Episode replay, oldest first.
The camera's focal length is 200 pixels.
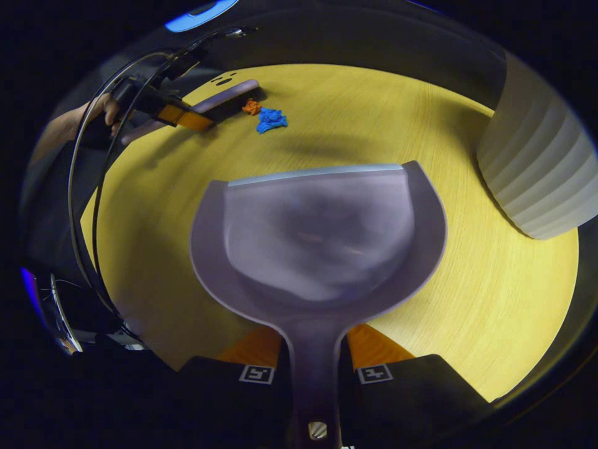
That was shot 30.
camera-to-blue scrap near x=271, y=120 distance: 23 cm.
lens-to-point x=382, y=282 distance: 13 cm.
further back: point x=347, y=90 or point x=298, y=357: Point x=347, y=90.
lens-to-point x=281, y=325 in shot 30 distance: 11 cm.
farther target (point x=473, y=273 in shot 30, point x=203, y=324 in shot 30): Point x=203, y=324 in shot 30.
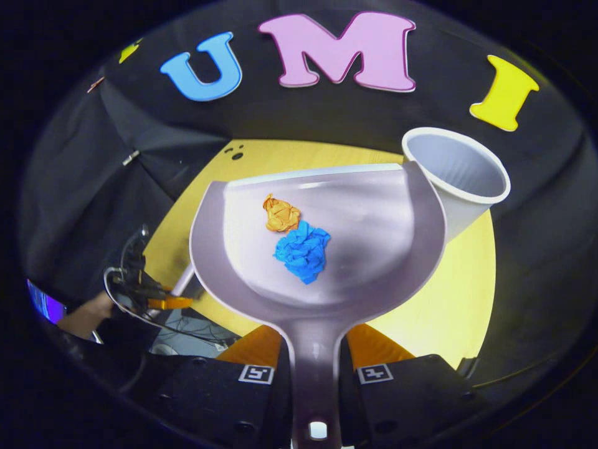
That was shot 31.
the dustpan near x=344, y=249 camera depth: 16 cm.
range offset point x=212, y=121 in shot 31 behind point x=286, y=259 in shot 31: 44 cm.
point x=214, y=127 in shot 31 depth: 63 cm.
